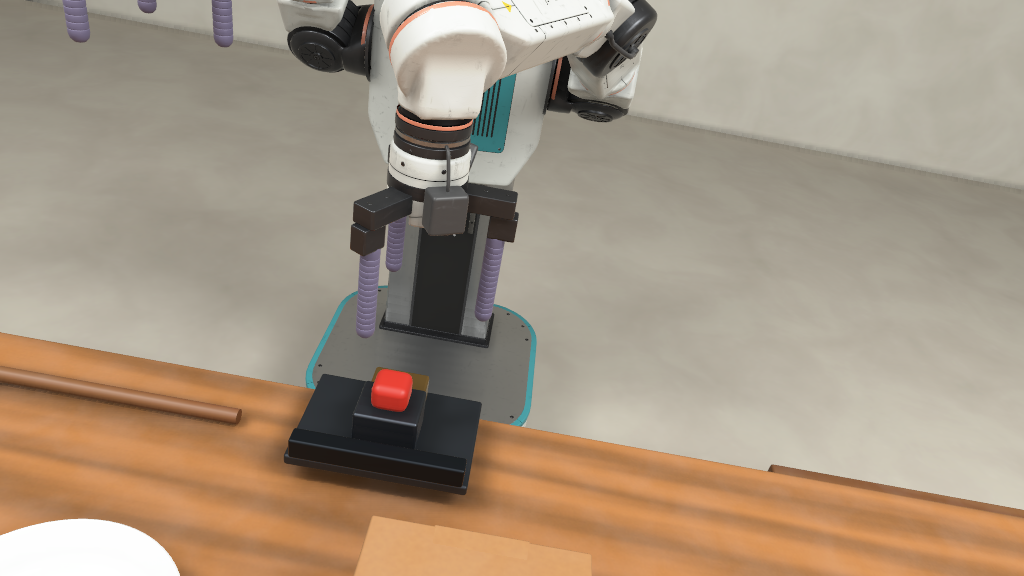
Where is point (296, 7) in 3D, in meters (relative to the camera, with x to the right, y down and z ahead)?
(-0.340, -0.443, 1.153)

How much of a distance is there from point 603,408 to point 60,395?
1504 millimetres

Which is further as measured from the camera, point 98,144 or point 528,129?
point 98,144

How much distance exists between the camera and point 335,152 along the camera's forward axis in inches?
123.51

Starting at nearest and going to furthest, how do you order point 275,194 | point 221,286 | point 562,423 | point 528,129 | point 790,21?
point 528,129 → point 562,423 → point 221,286 → point 275,194 → point 790,21

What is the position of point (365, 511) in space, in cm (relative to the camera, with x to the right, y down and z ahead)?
(-13.3, 20.3, 66.4)

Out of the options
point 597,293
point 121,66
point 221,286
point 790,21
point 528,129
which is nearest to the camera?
point 528,129

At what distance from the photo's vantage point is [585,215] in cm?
302.7

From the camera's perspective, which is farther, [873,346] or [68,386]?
[873,346]

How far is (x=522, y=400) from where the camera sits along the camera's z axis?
161.2 cm

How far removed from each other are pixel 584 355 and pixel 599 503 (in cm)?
151.0

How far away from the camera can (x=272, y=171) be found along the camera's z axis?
289.3 centimetres

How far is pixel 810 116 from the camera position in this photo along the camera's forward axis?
13.562 feet

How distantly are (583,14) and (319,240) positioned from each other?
196.3 centimetres

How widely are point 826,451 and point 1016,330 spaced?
1.348 m

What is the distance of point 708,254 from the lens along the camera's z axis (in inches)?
114.79

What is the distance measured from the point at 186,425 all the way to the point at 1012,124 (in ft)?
15.372

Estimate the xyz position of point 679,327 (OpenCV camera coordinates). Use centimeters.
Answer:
(55.9, 13.2, 243.8)

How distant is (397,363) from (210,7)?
10.884ft

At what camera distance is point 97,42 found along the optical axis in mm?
3775

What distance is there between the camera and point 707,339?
94.69 inches

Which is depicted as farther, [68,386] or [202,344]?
[202,344]

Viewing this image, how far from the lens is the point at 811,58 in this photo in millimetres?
3967
